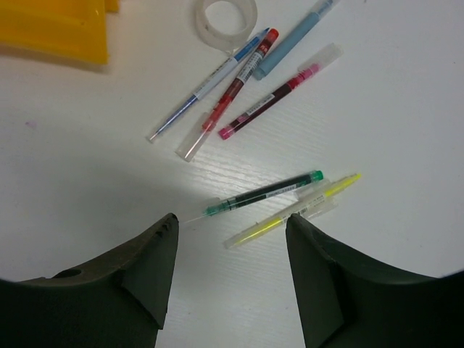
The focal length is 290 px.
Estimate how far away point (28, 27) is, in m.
0.182
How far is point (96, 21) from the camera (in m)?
0.182
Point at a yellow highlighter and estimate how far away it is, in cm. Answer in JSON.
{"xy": [312, 206], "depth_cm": 26.2}
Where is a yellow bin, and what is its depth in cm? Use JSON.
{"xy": [67, 28], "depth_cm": 18.5}
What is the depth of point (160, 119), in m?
0.236
